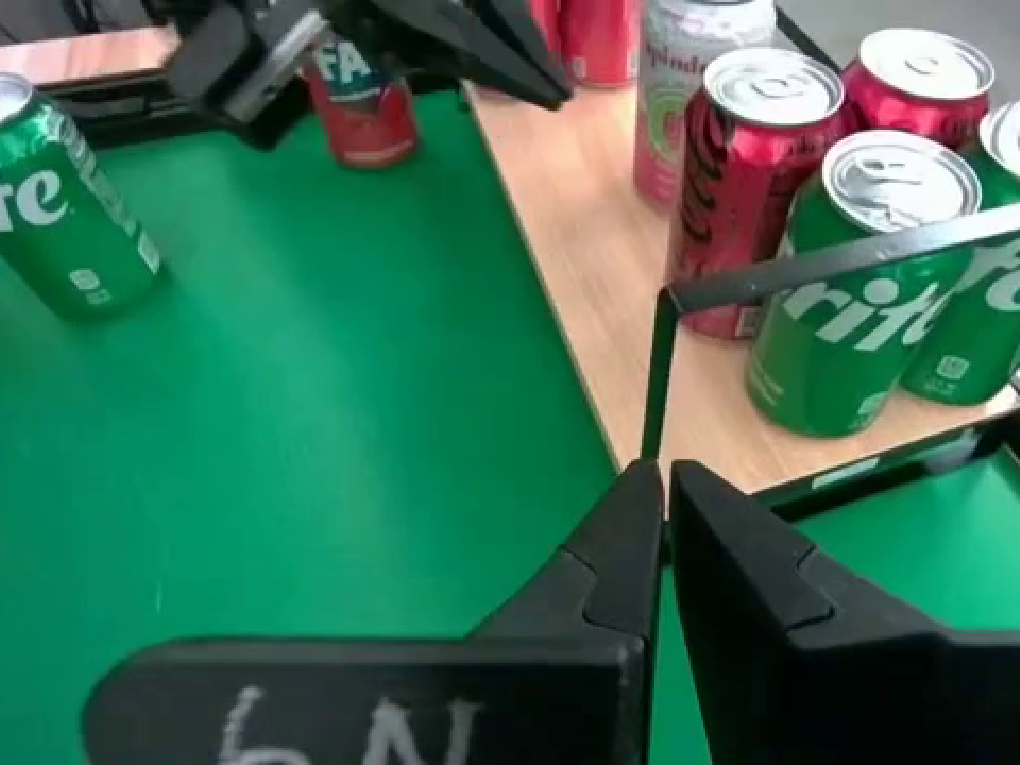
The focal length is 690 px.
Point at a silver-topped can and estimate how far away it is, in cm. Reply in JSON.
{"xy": [844, 326], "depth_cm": 24.1}
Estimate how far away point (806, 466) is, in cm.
30.2
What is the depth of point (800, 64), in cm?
27.3
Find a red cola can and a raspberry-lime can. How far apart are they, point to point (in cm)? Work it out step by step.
Red cola can: at (916, 75), depth: about 27.2 cm
Raspberry-lime can: at (670, 73), depth: about 33.5 cm
Offset in the image plane: about 9.7 cm
Depth offset = 33.5 - 27.2 = 6.3 cm
Straight-line distance = sqrt(offset in the image plane^2 + depth offset^2) = sqrt(9.7^2 + 6.3^2) = 11.6 cm
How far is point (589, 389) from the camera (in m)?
0.327
